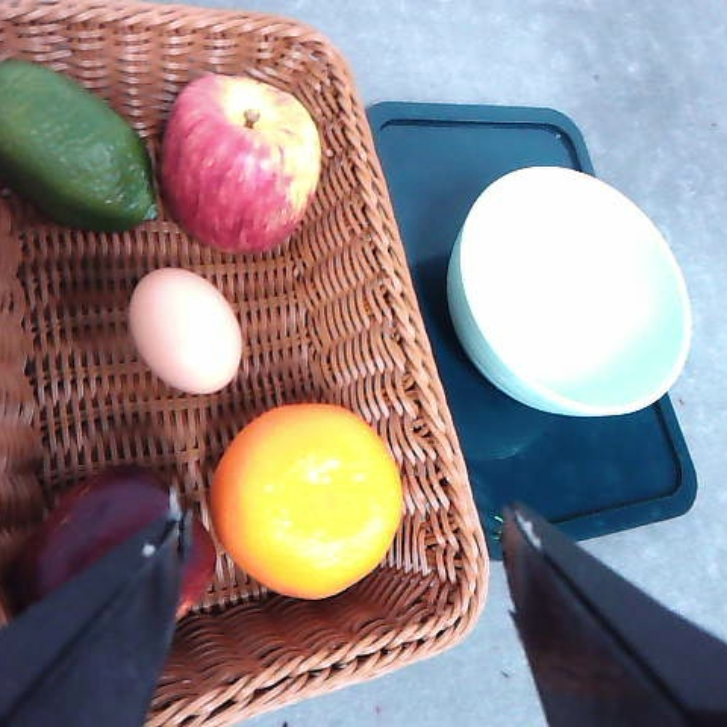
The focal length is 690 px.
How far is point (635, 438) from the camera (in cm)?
41.4
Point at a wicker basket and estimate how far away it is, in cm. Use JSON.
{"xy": [35, 393], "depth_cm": 29.6}
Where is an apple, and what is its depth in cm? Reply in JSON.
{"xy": [240, 144], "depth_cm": 28.4}
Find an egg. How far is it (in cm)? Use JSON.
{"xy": [187, 333], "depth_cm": 28.3}
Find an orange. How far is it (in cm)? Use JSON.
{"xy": [308, 500], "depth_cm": 26.1}
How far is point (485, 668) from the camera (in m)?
0.340
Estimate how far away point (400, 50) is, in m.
0.445
